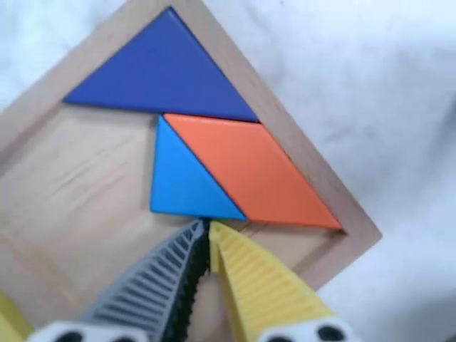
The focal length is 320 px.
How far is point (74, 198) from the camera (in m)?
0.118
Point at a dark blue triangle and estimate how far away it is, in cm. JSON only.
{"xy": [164, 75], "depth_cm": 10.8}
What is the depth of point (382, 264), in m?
0.129
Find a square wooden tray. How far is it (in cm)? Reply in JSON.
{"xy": [295, 142], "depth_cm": 11.3}
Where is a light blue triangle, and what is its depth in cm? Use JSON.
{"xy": [178, 182], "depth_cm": 11.2}
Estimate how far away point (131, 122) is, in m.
0.116
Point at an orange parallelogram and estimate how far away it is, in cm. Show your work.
Location: (252, 171)
Opposite edges: (226, 192), (281, 147)
Size in pixels = √((281 - 226)² + (192 - 147)²) = 71 px
True size ≈ 2.5 cm
Depth = focal length × true size / size in pixels = 320 × 2.5 / 71 = 11.3 cm
